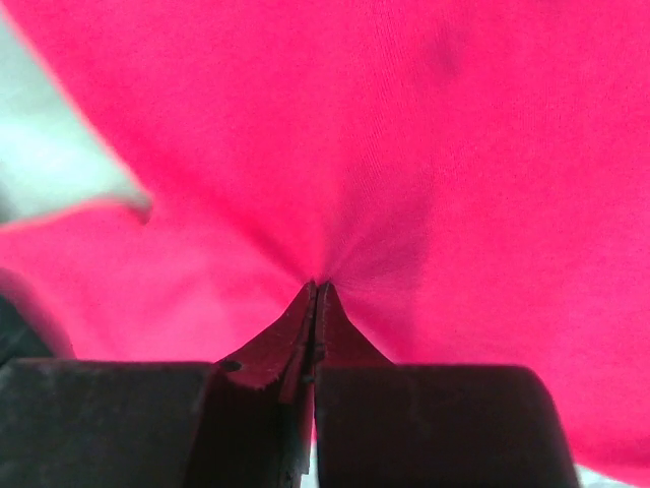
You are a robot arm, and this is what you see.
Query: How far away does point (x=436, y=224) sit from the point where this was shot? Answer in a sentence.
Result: The depth is 13.5 cm.
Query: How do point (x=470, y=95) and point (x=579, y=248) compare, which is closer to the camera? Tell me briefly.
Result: point (x=470, y=95)
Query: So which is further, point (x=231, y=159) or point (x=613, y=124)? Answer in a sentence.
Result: Point (x=231, y=159) is more distant.
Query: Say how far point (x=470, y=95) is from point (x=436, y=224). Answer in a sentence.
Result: My estimate is 4.3 cm.
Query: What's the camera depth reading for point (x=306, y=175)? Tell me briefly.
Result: Close to 13.3 cm.
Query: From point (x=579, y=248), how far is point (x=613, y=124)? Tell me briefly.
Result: Looks like 4.2 cm.
